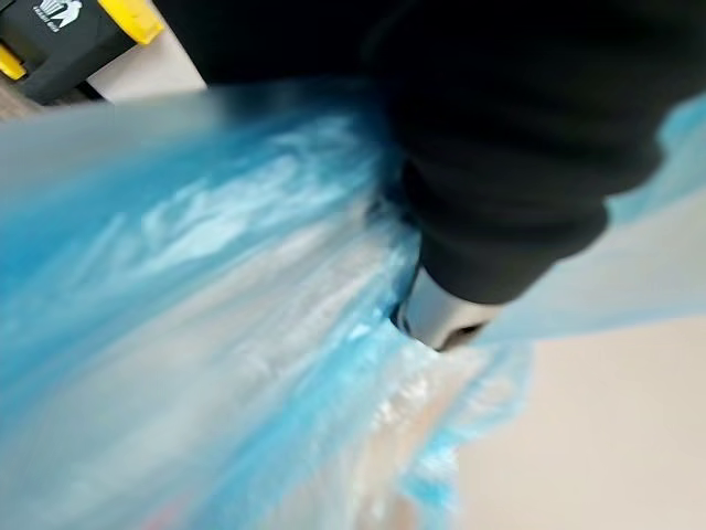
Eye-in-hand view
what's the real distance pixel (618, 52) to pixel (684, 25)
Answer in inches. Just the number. 0.6
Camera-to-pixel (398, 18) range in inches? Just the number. 4.9
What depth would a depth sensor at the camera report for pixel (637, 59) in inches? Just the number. 3.9
